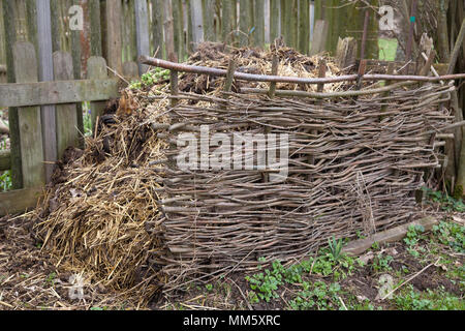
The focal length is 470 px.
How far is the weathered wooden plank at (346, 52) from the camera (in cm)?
412.5
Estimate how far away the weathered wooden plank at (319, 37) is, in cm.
488.3
